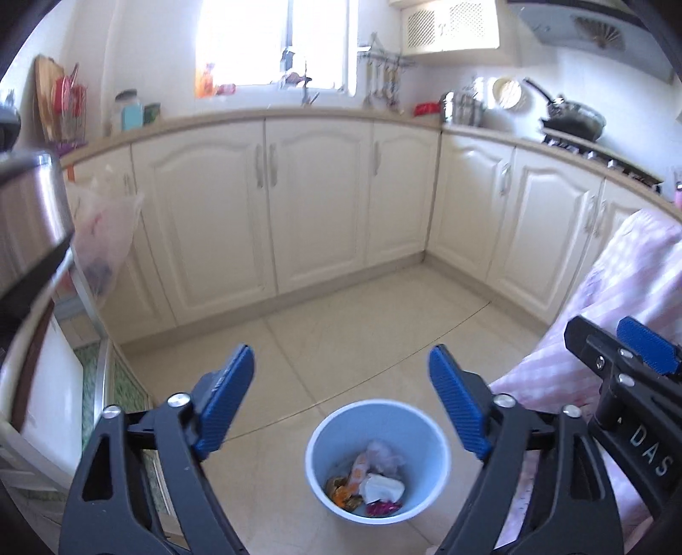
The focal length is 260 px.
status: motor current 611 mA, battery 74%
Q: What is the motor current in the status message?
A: 611 mA
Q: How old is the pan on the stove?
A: The photo can't show its age.
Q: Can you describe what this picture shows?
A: A robot gripper with blue-padded fingers points down at a round bin holding some trash on a tiled kitchen floor, with cream cabinets, a window and a stove behind it.
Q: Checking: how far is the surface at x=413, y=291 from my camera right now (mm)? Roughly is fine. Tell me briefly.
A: Maybe 1253 millimetres.
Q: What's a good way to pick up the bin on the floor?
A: Grip it firmly by the rim and keep it upright so the trash inside doesn't spill.
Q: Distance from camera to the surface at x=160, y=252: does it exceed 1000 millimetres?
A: No
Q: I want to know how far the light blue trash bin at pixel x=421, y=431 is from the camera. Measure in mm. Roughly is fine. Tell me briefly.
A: The depth is 413 millimetres.
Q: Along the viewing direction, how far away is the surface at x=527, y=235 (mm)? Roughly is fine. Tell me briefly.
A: The depth is 894 millimetres.
